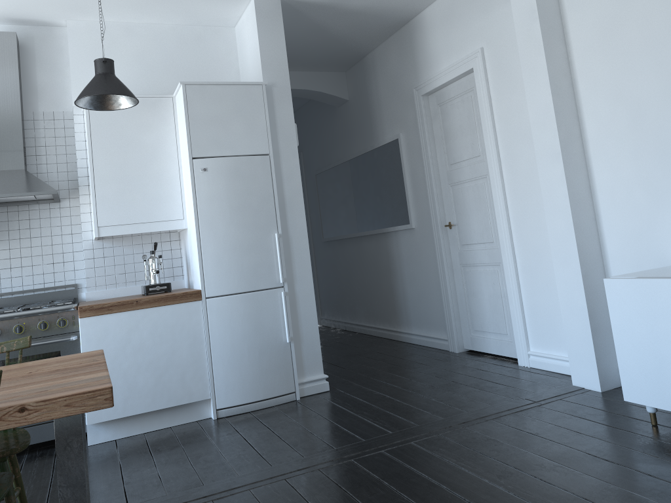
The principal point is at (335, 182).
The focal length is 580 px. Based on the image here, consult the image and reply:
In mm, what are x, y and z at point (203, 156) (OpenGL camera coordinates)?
(-952, 187, -4158)

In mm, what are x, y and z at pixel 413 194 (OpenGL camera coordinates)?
(767, -112, -5650)

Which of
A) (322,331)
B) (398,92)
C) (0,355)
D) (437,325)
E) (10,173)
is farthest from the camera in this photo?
(322,331)

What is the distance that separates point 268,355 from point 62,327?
1.38 meters

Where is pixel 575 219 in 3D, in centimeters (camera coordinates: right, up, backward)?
(149, -23, -360)

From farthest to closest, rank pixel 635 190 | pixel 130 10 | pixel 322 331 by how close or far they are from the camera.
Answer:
pixel 322 331 → pixel 130 10 → pixel 635 190

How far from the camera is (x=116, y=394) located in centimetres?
371

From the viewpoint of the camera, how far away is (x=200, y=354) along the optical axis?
3.95 meters

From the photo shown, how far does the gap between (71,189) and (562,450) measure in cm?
385

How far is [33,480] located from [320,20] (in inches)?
158

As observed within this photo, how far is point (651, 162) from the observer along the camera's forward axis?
3291 mm

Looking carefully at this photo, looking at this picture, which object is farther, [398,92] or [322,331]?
[322,331]

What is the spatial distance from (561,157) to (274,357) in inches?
93.7

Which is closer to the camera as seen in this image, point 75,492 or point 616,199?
point 75,492

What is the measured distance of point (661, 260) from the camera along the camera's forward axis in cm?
327

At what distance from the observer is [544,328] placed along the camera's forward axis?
415 cm

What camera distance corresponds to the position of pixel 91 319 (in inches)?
146

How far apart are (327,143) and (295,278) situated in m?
3.38

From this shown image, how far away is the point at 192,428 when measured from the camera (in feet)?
12.4

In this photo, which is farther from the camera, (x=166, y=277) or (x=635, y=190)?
(x=166, y=277)

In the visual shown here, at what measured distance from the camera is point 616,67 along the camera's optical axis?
346 centimetres

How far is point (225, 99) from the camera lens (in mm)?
4286

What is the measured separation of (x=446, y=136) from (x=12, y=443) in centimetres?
396
